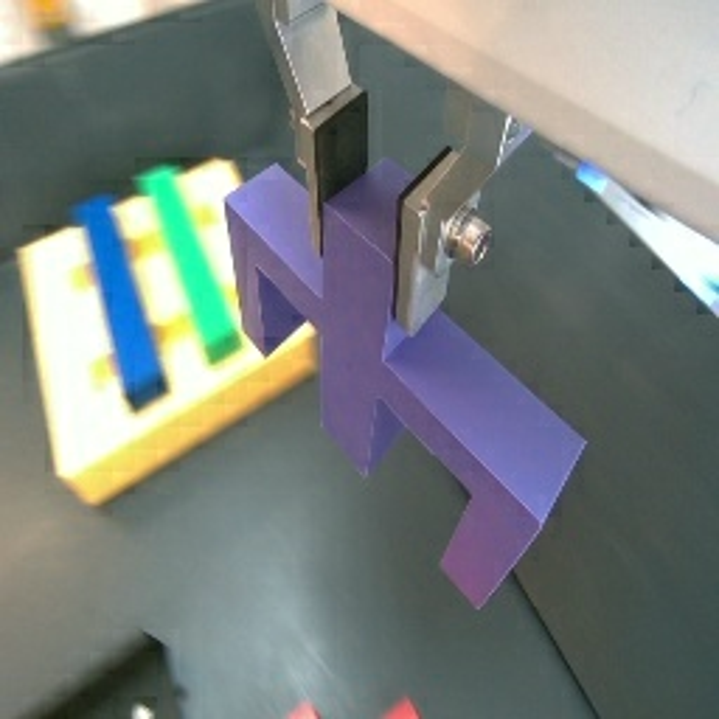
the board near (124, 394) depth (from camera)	36.3 centimeters
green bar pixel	(192, 248)
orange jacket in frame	0
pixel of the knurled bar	no knurled bar visible
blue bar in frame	1
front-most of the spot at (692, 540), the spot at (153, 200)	the spot at (692, 540)
